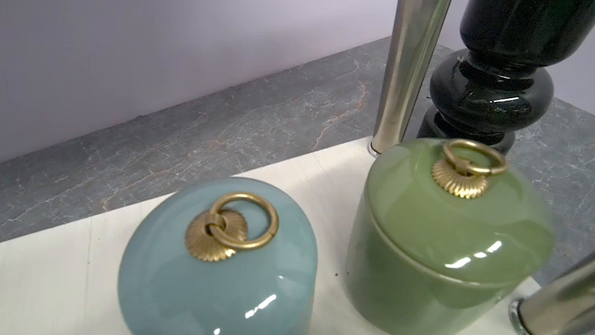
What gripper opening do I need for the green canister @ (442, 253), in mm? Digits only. 98
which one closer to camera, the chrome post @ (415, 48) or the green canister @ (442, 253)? green canister
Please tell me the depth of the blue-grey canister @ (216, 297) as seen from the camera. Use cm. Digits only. 9.2
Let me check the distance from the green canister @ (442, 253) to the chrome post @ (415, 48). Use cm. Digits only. 14.7
